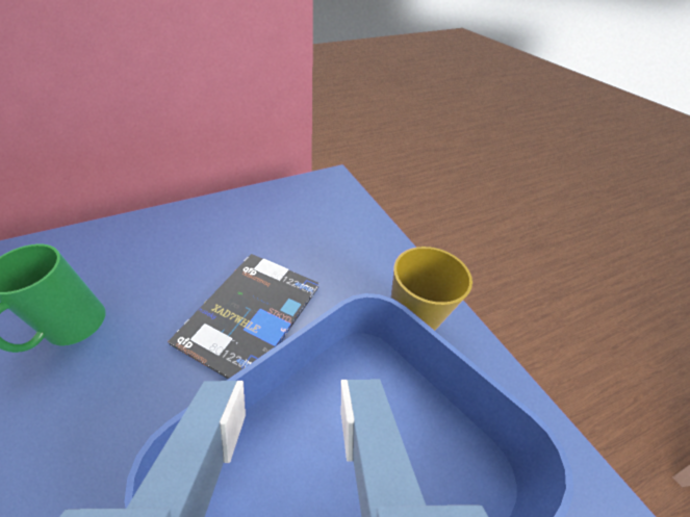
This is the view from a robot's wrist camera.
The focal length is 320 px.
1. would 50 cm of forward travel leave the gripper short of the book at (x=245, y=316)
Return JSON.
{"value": false}
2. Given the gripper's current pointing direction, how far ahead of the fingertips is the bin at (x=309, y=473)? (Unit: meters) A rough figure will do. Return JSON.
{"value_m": 0.16}
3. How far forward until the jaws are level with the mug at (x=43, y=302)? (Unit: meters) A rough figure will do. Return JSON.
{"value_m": 0.23}
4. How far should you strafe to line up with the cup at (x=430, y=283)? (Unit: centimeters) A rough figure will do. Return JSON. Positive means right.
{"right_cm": 16}
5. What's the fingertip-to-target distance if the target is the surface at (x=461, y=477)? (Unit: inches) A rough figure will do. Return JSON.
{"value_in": 12}
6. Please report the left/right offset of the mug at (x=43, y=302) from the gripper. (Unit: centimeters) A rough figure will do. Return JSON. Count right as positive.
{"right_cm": -30}
